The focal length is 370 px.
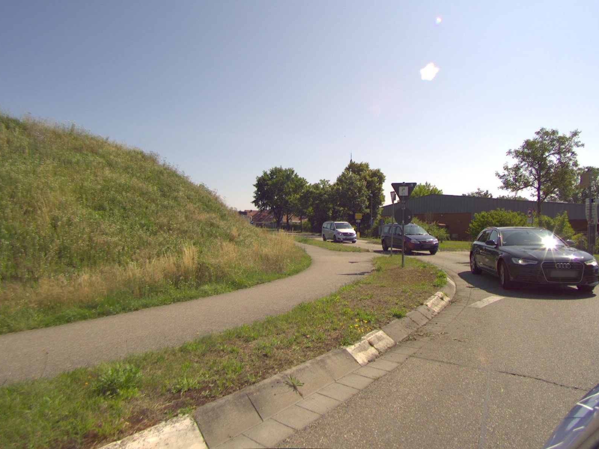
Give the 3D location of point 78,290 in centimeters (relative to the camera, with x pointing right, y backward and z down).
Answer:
(-388, -645, 112)

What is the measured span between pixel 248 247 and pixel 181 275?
17.7ft

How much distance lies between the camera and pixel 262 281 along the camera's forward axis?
975 centimetres

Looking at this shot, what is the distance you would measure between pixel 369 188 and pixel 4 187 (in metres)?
51.3

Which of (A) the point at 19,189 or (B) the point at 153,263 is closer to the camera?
(B) the point at 153,263

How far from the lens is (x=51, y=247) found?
7.95 meters

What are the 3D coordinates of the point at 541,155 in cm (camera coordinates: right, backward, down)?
(1052, -1639, -288)

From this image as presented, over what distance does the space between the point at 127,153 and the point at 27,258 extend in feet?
28.1

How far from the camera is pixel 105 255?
850 centimetres

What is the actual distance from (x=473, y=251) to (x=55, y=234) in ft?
39.3

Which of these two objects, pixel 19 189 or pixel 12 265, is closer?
pixel 12 265

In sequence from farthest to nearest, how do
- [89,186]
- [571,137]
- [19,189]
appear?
[571,137]
[89,186]
[19,189]

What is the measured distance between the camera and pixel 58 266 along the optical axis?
297 inches

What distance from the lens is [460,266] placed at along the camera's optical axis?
13742mm

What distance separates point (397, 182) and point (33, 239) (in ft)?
34.2

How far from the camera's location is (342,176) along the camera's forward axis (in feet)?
167

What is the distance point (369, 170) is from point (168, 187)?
48684mm

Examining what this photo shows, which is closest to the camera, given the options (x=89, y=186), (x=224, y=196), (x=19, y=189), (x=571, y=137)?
(x=19, y=189)

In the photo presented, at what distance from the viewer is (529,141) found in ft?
55.0

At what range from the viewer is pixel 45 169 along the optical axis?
943cm

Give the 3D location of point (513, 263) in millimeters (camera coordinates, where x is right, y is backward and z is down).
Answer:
(4847, -8569, 859)

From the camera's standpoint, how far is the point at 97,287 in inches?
269
